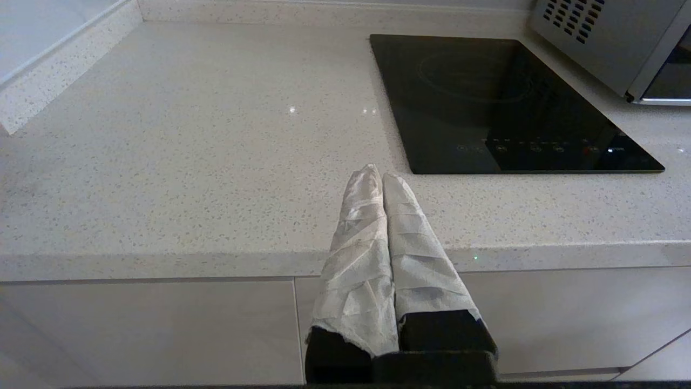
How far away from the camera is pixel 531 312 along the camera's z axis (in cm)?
40.2

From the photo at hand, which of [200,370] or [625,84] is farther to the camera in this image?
[625,84]

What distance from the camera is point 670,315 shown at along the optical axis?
425mm

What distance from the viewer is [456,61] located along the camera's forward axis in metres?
0.63

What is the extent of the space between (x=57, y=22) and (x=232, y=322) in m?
0.51

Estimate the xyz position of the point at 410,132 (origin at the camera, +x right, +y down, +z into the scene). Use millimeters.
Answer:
(84, -87, 456)

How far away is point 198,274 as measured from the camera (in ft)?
1.05

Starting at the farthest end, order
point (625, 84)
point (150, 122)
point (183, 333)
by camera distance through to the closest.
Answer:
point (625, 84) > point (150, 122) > point (183, 333)

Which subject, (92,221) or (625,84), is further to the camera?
(625,84)

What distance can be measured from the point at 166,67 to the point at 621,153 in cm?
66.7

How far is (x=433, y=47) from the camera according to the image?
0.68 metres

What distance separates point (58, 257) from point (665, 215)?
592mm

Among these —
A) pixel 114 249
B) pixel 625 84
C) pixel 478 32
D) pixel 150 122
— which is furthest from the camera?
pixel 478 32

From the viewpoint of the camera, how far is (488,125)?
1.568 ft

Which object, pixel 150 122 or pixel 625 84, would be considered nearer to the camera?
pixel 150 122

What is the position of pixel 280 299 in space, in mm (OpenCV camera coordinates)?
(-64, 99, 349)

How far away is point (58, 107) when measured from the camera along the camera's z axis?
18.45 inches

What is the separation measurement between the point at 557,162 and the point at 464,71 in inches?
10.16

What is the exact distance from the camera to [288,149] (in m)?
0.42

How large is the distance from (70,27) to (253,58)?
0.890ft

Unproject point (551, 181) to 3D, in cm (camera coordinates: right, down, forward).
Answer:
(23.7, -2.1, 40.2)

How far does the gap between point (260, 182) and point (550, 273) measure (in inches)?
12.49

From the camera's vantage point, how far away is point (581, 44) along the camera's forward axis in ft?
2.01
